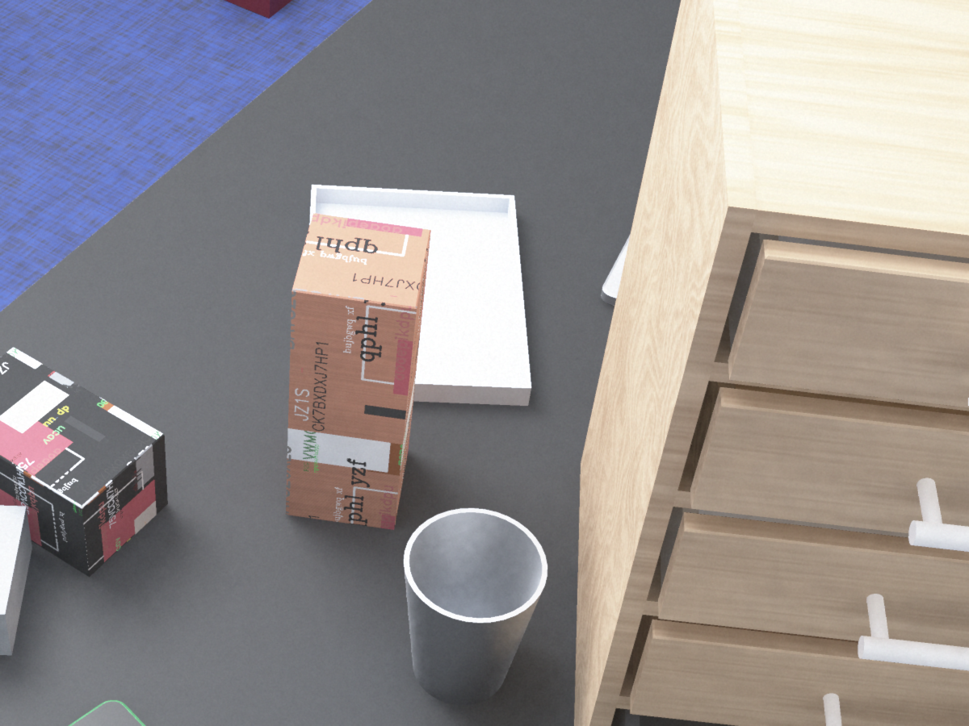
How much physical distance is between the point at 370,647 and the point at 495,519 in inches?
4.80

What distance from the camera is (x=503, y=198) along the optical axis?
4.294 feet

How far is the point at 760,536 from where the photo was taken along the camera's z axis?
77.3 cm

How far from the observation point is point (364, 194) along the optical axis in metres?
1.300

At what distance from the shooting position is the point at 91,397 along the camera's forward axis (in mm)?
1042

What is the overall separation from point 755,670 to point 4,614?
0.432 meters

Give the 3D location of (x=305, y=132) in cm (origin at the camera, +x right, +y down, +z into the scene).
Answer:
(-14.9, -19.3, 137.2)

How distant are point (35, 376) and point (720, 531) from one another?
491mm

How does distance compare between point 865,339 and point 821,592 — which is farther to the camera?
point 821,592

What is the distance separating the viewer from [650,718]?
38.53 inches

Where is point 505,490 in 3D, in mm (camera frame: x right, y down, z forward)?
(15, 87, 1114)

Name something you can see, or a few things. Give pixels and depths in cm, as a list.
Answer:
- cup (471, 584): 100.2 cm

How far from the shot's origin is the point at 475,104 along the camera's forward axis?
4.675 feet

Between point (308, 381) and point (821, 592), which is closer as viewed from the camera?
point (821, 592)

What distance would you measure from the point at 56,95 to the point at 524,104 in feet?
4.650

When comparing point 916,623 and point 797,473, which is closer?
point 797,473

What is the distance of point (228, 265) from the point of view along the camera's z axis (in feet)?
4.085

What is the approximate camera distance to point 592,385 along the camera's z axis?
119.4 cm
